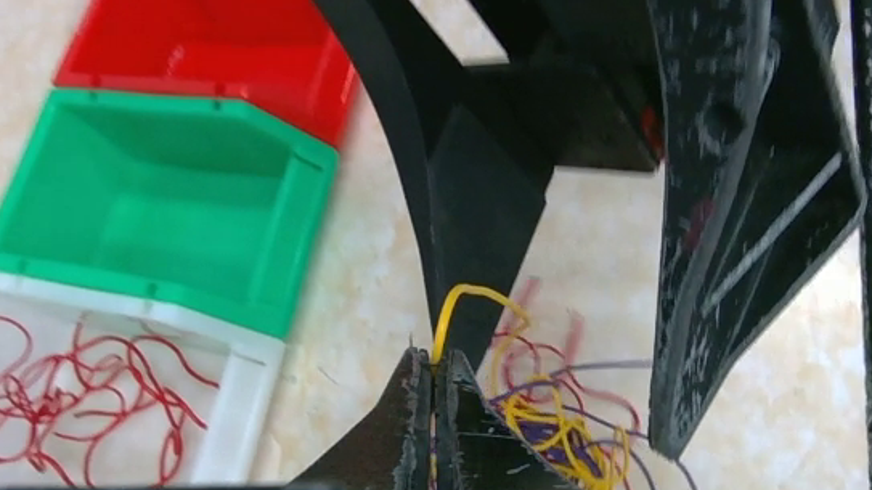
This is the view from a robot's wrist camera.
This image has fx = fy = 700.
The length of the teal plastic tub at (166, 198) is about 7.3 in.
